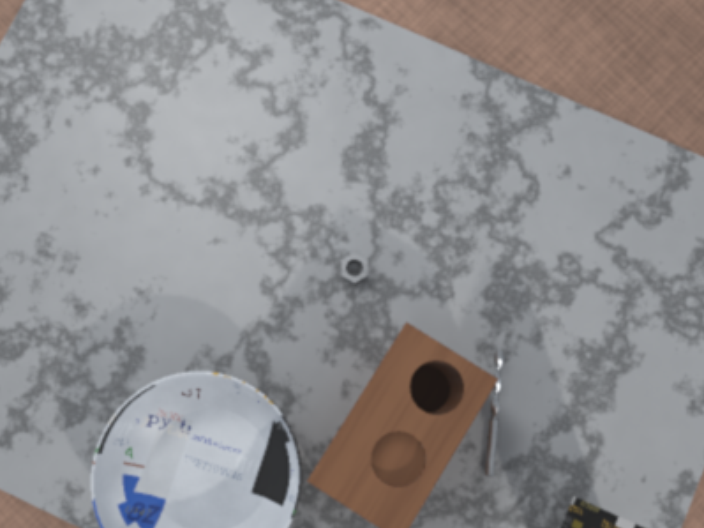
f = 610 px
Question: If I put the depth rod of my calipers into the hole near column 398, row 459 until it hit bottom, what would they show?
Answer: approximately 0.2 inches

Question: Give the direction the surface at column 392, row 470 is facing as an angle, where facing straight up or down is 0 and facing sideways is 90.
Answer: approximately 1 degree

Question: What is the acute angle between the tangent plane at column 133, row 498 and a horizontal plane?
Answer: approximately 40 degrees

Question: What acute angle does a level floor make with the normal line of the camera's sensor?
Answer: approximately 77 degrees

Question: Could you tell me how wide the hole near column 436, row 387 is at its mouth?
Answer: approximately 1.1 inches

